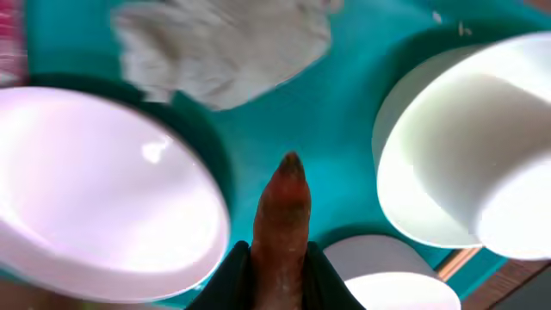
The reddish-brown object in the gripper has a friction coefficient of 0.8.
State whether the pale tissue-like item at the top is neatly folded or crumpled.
It is crumpled.
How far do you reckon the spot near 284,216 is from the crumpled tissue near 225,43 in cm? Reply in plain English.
Best guess: 10.1 centimetres.
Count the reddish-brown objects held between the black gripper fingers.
There is one.
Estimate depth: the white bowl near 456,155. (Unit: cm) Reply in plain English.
I'd estimate 11.6 centimetres.
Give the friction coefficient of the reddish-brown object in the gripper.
0.8
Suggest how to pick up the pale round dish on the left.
Grip it gently by the rim.
